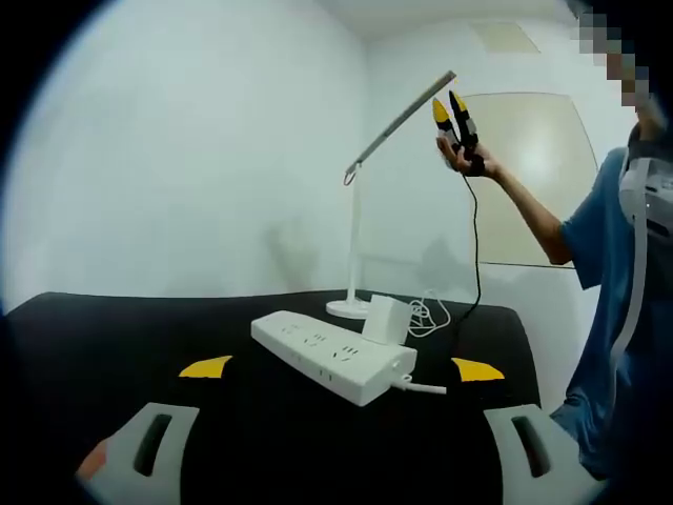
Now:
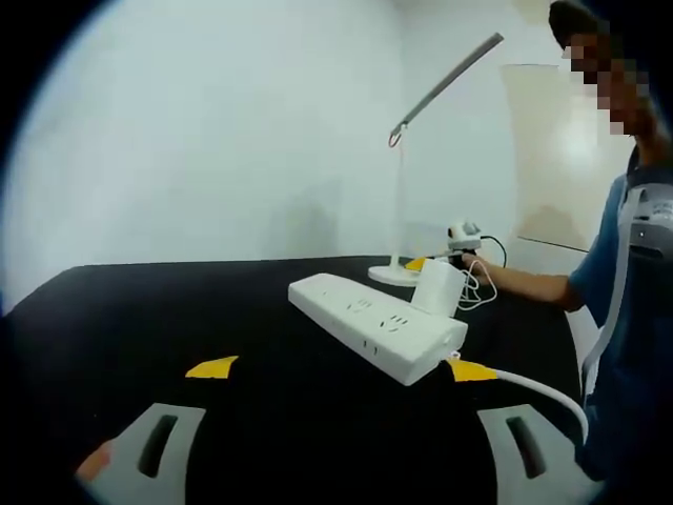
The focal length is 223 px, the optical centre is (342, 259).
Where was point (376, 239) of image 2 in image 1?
[336, 274]
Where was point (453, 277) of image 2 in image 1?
[399, 309]
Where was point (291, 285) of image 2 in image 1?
[254, 322]
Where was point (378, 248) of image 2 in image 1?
[338, 283]
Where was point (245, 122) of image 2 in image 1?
[211, 159]
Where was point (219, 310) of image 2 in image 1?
[188, 345]
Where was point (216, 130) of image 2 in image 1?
[183, 166]
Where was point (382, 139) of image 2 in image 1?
[341, 176]
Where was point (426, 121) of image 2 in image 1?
[384, 157]
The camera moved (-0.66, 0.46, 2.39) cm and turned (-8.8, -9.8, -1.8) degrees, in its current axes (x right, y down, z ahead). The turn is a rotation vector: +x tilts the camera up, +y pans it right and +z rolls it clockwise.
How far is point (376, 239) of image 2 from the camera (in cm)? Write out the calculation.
Same point in image 1: (336, 274)
Lens distortion: small
Without the rotation = (336, 274) rotated by (8.8, 9.8, 1.8) degrees = (375, 240)
Shift in x = 375 - 376 = -1 px, too small to triangulate
Depth by eye ≈ 89.7 cm
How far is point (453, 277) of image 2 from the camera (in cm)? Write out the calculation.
Same point in image 1: (399, 309)
Lens distortion: too large to triangulate
Depth by eye ≈ 20.7 cm
